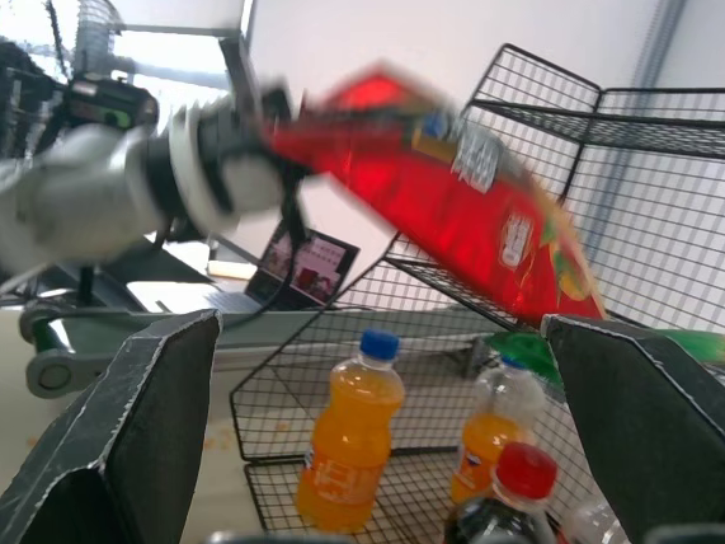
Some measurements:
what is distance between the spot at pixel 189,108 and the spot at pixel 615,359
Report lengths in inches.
~9 inches
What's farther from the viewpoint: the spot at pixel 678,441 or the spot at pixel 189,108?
The spot at pixel 189,108
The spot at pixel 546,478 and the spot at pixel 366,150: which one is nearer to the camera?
The spot at pixel 366,150
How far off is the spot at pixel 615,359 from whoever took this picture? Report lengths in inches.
~3 inches
